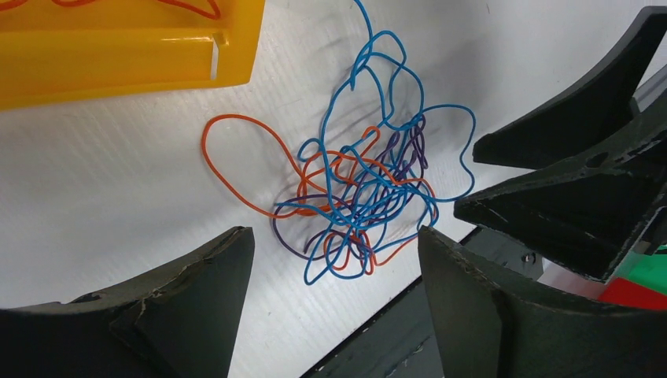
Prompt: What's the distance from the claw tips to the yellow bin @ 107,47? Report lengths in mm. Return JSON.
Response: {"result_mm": 105}

